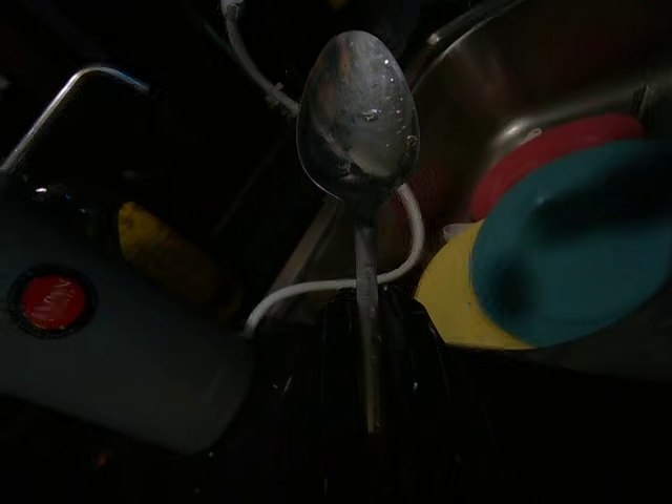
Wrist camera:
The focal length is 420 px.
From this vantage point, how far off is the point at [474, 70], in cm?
62.7 cm from the camera.

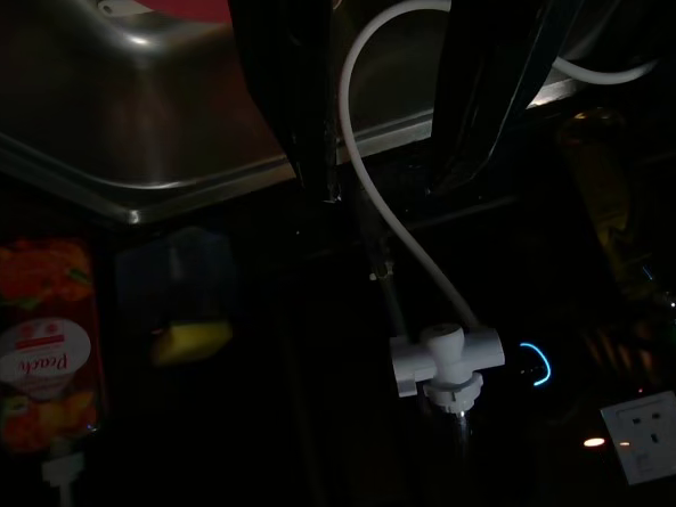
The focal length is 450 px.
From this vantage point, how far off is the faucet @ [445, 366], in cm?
32.8 cm from the camera.

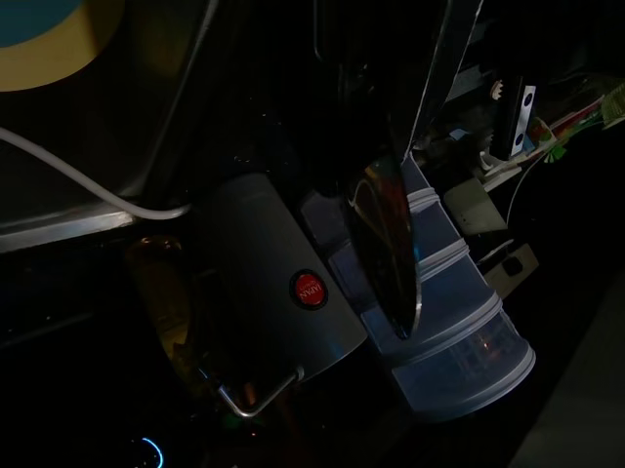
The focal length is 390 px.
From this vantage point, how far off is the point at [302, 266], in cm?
44.7 cm from the camera.

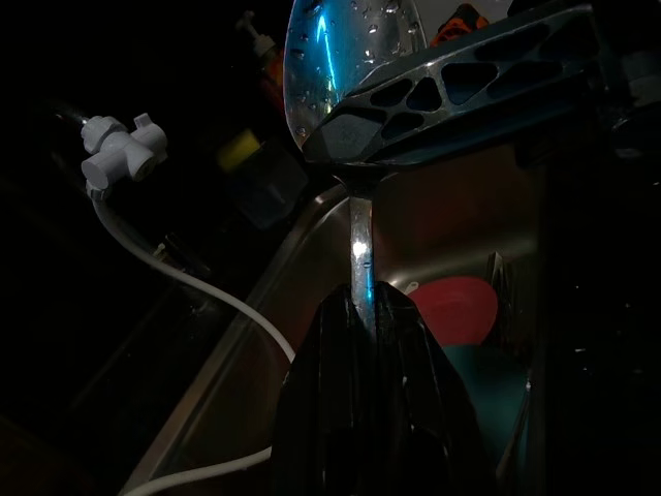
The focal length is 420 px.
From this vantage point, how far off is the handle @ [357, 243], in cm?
10.5 cm from the camera.

